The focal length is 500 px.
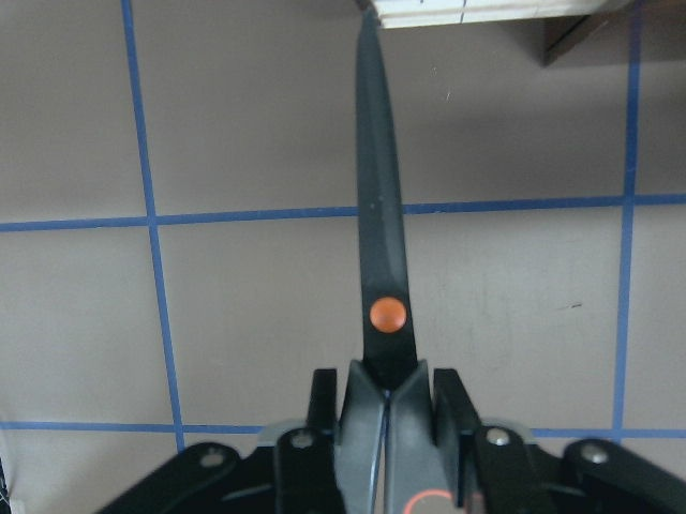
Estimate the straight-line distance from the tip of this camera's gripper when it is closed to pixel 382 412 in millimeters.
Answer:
25

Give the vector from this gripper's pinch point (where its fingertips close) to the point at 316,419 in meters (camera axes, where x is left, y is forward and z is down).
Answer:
(0.020, -0.033, -0.016)

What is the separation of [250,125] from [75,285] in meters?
0.263

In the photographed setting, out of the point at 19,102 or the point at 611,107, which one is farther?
the point at 19,102

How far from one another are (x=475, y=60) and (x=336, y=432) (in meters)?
0.423

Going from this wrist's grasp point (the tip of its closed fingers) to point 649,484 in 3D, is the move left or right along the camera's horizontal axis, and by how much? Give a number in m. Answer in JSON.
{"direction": "right", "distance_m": 0.047}

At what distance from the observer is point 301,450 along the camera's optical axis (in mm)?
111

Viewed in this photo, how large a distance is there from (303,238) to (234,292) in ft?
0.314

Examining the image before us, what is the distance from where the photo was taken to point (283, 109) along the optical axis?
19.24 inches

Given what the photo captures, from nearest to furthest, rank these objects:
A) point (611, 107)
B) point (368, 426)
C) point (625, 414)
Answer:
point (368, 426), point (611, 107), point (625, 414)

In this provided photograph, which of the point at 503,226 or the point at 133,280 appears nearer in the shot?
the point at 503,226

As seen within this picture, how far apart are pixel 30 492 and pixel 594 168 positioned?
0.725m

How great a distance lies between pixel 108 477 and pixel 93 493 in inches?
1.21

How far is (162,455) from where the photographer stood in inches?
22.14

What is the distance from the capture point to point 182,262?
524 millimetres

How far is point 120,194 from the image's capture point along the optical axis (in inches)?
20.49

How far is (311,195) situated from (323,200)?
13 millimetres

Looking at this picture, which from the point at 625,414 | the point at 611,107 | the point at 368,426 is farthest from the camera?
the point at 625,414

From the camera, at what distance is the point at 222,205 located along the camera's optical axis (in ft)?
1.673

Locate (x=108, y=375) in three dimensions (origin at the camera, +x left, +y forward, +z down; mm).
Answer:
(268, 555, 134)

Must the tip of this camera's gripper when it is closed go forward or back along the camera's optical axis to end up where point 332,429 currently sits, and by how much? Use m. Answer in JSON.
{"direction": "back", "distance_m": 0.036}

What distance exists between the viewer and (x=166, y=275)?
1.735ft

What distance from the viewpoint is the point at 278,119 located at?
19.32 inches

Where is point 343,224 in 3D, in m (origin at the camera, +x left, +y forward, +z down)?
(0.005, 0.499, -0.031)

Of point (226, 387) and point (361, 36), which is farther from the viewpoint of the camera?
point (226, 387)

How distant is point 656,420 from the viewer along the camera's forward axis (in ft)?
1.622

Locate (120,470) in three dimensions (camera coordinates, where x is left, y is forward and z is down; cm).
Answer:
(26.3, 57.2, 24.9)
